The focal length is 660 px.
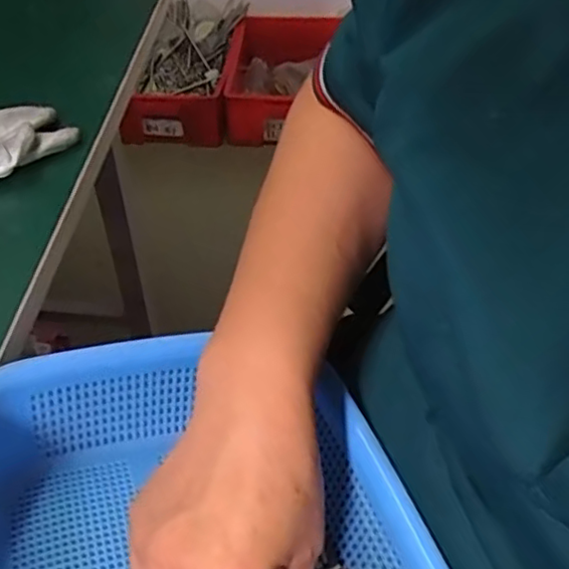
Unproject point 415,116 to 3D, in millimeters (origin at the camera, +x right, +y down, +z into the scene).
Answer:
(44, -58, 233)

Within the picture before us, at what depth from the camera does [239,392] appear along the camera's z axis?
29.8 centimetres

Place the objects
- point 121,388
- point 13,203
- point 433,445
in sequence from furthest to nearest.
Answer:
1. point 13,203
2. point 121,388
3. point 433,445

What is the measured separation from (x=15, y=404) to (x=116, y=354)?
58mm

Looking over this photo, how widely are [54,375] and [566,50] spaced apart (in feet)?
0.879

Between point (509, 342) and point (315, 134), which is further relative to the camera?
point (315, 134)

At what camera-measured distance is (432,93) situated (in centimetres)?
23.1

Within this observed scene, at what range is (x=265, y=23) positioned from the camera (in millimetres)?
1748

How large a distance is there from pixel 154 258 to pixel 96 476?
3.928 feet

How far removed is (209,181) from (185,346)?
4.226ft

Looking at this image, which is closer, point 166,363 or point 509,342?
point 509,342

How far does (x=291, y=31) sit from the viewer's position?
70.09 inches

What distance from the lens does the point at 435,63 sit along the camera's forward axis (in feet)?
0.767

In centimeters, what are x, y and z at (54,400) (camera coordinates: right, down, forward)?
(-12.3, 6.2, 34.2)

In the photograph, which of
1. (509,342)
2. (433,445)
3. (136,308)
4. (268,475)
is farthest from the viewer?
(136,308)

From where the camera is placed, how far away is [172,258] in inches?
61.80

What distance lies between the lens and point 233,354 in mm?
313

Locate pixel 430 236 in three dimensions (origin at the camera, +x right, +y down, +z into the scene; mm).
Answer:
(49, -16, 230)

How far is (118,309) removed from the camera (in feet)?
3.742

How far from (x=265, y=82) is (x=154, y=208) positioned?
501mm

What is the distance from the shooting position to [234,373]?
12.00 inches

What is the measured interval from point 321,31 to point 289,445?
5.683ft

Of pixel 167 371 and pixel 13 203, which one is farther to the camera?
pixel 13 203
